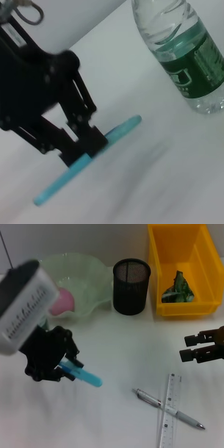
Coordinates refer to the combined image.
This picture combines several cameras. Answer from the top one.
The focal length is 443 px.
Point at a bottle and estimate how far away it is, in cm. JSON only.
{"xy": [184, 56], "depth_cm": 43.1}
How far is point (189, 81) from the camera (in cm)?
44.7
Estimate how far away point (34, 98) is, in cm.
33.4
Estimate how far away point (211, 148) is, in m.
0.43
